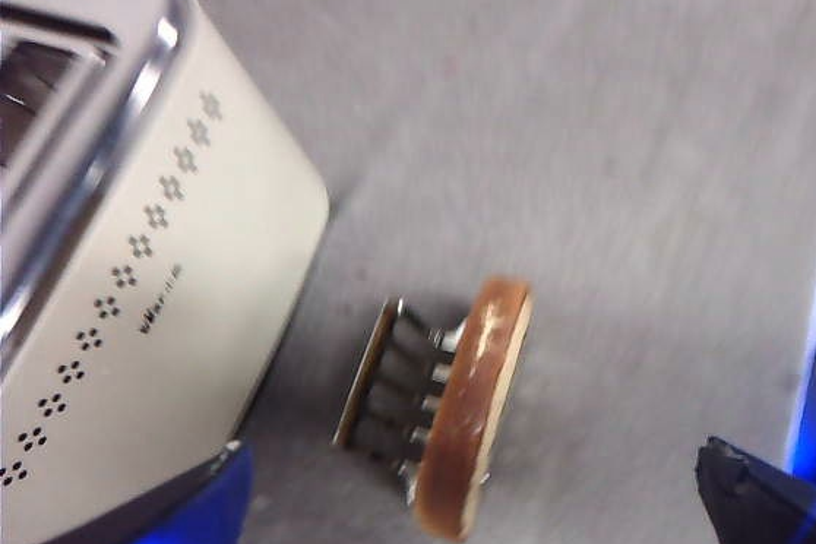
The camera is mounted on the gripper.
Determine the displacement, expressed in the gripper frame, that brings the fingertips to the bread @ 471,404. Left 0.1in / down 1.4in / forward 3.8in.
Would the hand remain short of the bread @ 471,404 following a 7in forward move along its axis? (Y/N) N.
